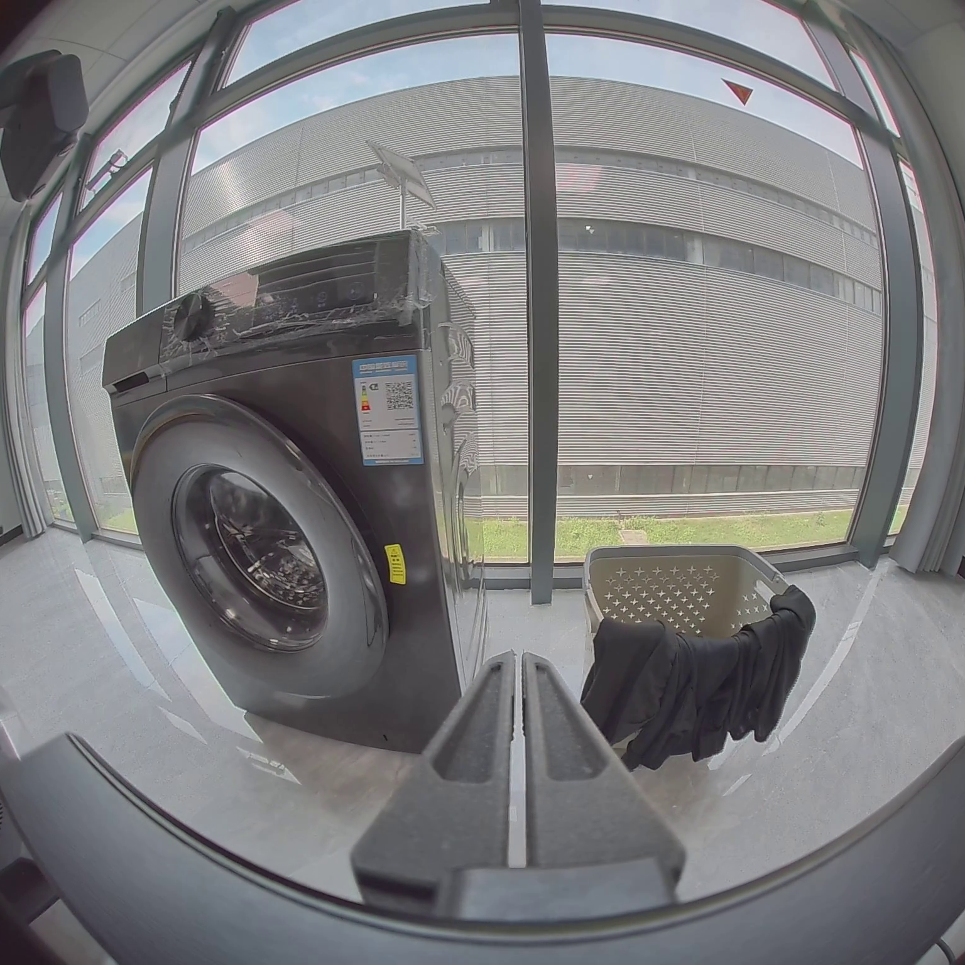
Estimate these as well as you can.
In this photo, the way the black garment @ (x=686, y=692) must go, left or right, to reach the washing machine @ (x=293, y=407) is left.
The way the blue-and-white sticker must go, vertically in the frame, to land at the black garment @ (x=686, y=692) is down.
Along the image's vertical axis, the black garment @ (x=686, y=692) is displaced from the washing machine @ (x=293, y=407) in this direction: down.
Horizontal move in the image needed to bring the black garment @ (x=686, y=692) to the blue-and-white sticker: left.
